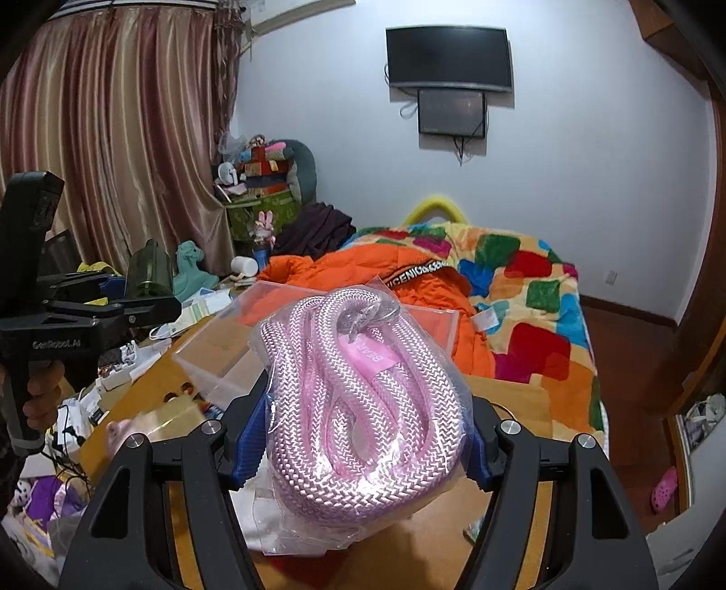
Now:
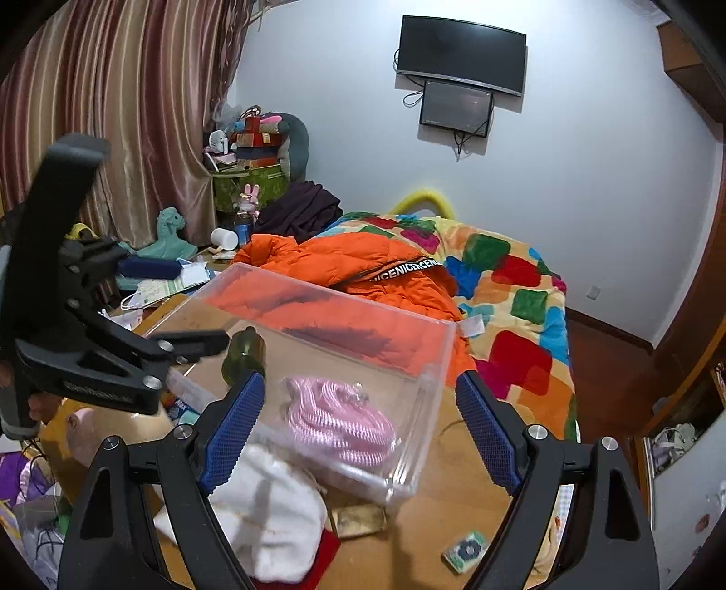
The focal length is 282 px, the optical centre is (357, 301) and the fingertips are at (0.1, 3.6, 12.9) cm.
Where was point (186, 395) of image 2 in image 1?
[220, 401]
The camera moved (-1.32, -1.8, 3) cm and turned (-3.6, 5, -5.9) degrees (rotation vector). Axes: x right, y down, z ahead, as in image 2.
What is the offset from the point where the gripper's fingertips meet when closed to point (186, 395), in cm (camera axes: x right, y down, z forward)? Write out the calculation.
Match in image 1: (220, 401)
Lens distortion: too large to triangulate
Depth ≈ 19.5 cm
Right of the camera ≈ -14.4 cm
Down from the camera ≈ 7.9 cm
Offset = (right, down, depth) - fingertips = (-14.4, 7.9, 19.5) - (0.1, 3.6, 12.9) = (-14.5, 4.3, 6.6) cm
Would the fingertips close on that exact spot? no
